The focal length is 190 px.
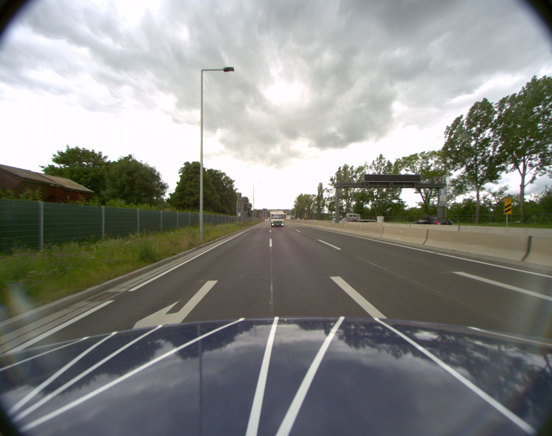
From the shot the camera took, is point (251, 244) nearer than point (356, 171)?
Yes

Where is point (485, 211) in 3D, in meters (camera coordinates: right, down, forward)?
(32.57, -1.28, 30.29)

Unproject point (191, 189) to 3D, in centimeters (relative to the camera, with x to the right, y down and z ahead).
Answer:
(-1612, -569, 3636)

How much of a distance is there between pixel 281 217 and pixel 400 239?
88.9 ft

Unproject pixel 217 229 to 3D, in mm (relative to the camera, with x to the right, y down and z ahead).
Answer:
(-6410, 989, 20782)

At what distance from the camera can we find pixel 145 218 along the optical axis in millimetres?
12568

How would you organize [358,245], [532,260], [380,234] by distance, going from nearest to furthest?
[532,260] → [358,245] → [380,234]

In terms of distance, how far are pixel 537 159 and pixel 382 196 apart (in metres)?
26.2

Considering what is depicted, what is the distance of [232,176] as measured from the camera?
2165 inches

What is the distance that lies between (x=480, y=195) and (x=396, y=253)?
31.1 meters

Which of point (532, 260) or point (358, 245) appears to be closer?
point (532, 260)

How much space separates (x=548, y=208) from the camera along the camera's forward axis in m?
21.9

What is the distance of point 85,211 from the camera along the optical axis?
338 inches

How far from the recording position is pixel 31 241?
22.1 feet

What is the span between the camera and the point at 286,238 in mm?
16342

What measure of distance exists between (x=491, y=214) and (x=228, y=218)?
136 ft

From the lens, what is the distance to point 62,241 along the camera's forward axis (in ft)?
25.3

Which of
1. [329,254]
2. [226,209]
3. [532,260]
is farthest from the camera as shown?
[226,209]

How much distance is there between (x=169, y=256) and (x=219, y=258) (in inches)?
79.0

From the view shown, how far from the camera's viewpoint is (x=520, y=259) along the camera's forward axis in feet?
18.3

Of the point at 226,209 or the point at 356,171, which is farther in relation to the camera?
the point at 356,171

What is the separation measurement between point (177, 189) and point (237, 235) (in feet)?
83.2

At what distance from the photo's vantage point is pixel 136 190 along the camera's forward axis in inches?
847
